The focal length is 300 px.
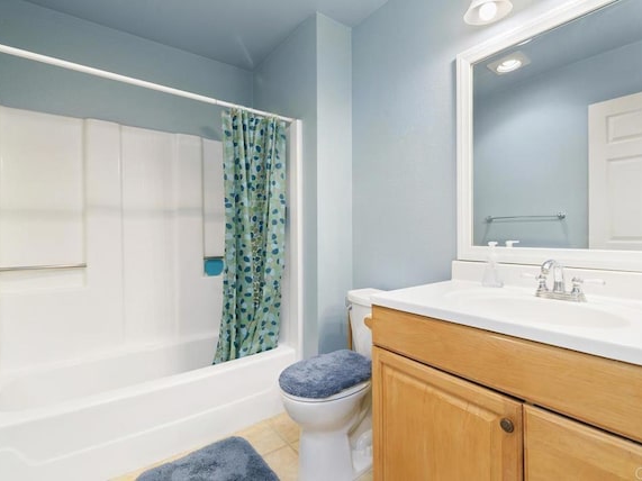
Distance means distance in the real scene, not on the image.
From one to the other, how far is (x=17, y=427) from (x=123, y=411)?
331mm

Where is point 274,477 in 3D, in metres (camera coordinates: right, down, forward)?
(-0.19, 1.01, 1.31)

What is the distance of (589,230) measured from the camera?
102 centimetres

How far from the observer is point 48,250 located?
72.0 inches

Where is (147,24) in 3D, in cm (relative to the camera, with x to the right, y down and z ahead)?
(-109, -137, 199)

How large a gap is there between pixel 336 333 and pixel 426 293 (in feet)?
3.14

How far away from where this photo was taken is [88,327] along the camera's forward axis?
1.92m

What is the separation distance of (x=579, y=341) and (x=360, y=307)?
1020 millimetres

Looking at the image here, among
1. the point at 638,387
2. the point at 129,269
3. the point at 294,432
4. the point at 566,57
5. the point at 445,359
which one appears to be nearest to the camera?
the point at 638,387

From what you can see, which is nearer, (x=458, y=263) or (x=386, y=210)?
(x=458, y=263)

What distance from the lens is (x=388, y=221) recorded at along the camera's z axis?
1.73m

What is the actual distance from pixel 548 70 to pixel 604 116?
281 mm

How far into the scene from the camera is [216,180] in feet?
7.73

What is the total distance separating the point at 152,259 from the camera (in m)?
2.14

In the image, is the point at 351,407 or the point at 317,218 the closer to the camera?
the point at 351,407

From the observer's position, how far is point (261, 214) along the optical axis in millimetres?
1923

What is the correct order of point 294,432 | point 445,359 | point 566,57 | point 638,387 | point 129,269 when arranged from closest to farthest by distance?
point 638,387 → point 445,359 → point 566,57 → point 294,432 → point 129,269

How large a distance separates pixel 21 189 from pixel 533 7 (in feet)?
8.63

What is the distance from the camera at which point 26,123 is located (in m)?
1.77

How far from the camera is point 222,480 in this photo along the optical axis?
4.19 feet

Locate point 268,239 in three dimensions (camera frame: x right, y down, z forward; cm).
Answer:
(-32, 0, 189)

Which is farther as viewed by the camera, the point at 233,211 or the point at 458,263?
the point at 233,211

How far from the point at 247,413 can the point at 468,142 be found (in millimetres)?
1780
